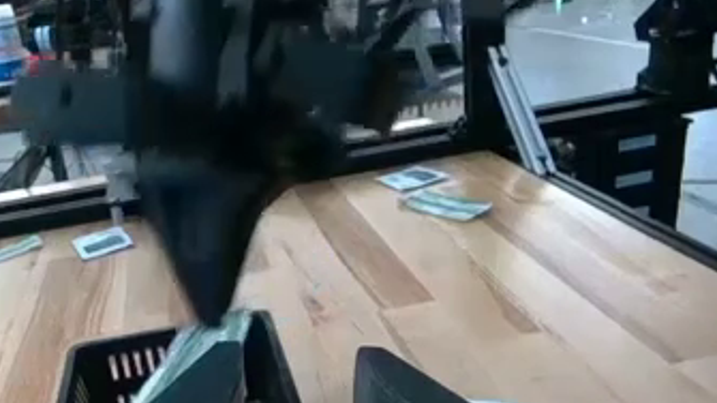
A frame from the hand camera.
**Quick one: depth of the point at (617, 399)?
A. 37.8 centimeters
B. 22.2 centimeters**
A.

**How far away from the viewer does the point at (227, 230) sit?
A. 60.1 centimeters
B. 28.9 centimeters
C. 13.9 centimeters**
B.

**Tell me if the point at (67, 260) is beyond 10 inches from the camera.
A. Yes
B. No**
A.

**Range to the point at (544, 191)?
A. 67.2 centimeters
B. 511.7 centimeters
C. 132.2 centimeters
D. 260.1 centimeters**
A.

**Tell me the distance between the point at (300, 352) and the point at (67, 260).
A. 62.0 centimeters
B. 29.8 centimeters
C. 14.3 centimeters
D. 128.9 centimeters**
B.

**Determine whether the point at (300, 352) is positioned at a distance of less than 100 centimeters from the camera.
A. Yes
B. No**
A.

